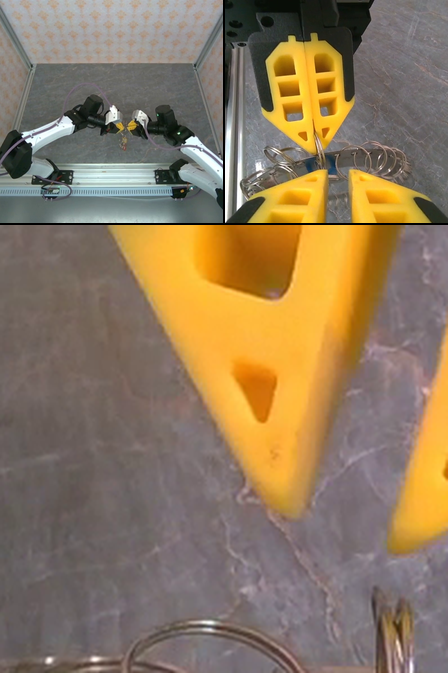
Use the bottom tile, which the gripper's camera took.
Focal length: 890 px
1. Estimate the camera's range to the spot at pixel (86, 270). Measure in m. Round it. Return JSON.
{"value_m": 0.37}
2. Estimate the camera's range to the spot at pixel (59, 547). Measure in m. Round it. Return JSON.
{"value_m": 0.30}
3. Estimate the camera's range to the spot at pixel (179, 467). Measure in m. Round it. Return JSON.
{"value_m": 0.32}
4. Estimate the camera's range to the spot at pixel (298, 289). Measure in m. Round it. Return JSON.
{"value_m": 0.09}
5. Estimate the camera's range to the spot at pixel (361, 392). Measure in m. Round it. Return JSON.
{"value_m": 0.33}
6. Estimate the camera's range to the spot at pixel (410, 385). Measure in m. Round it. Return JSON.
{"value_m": 0.33}
